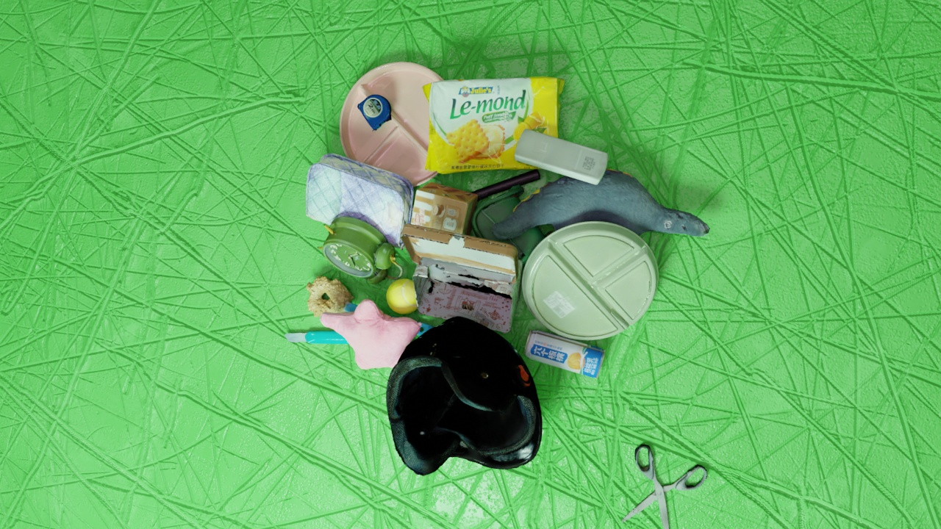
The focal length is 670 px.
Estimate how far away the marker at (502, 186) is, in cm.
120.5
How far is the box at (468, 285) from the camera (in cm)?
110.4
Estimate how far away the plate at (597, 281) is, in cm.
113.1
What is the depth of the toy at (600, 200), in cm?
113.1
